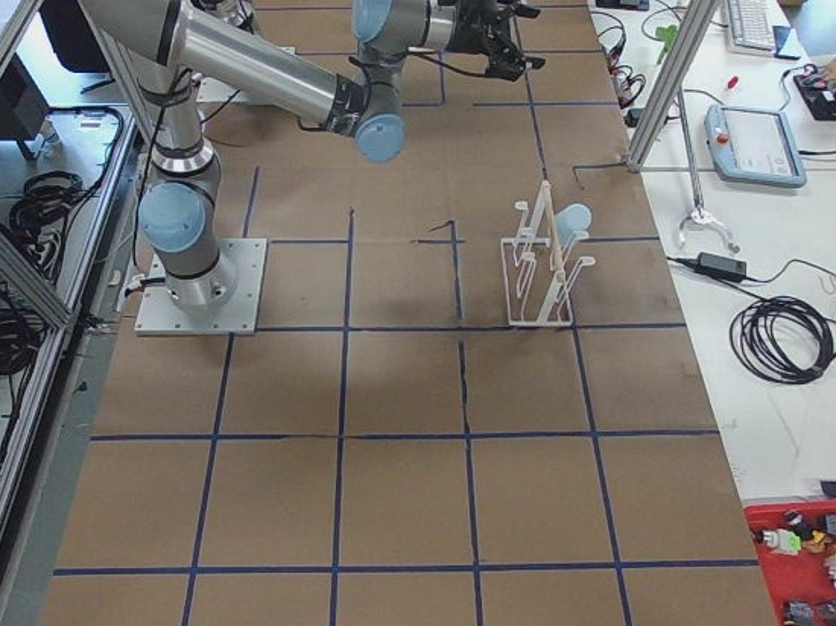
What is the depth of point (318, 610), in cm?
91.3
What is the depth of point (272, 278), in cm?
125.4
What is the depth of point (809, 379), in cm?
118.7
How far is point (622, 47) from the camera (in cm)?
170.8
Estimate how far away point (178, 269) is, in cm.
109.9
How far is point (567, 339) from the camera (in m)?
1.162
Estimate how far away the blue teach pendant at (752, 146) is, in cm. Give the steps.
Edge pixels: (707, 142), (797, 149)
Real size: about 23.3 cm
Apparent size = sqrt((797 - 707)^2 + (149 - 142)^2) = 90 px
Focal length: about 560 px
Distance = focal length * real size / apparent size = 560 * 23.3 / 90 = 145.0 cm
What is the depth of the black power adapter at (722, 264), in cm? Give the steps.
Edge pixels: (697, 258), (746, 270)
Real size: about 11.4 cm
Apparent size = sqrt((746 - 697)^2 + (270 - 258)^2) = 50 px
Distance = focal length * real size / apparent size = 560 * 11.4 / 50 = 127.7 cm
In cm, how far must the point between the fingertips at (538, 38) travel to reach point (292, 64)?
44.8
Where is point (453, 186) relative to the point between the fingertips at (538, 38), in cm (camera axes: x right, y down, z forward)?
-10.5, 12.6, 41.9
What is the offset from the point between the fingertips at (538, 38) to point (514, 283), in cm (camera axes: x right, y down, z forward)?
1.3, 38.6, 26.6
